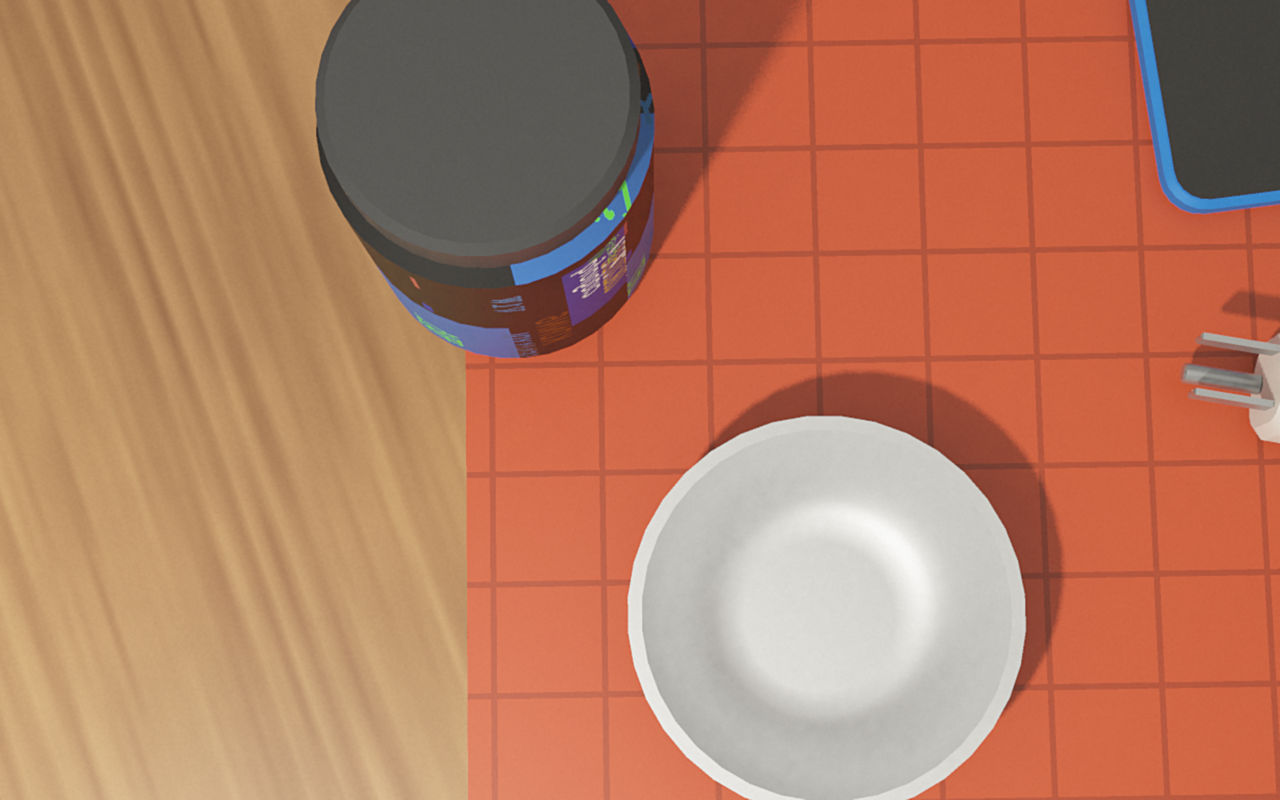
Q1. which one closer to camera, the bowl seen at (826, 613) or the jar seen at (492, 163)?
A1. the jar

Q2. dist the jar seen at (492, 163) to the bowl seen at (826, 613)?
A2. 15.2 centimetres

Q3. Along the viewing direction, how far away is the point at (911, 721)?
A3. 47.6 centimetres

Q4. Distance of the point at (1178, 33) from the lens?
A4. 49.8 centimetres

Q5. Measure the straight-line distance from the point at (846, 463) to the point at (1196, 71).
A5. 12.6 centimetres

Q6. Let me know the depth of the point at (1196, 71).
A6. 49.7 centimetres

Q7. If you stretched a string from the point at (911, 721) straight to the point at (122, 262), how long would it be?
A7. 21.3 centimetres

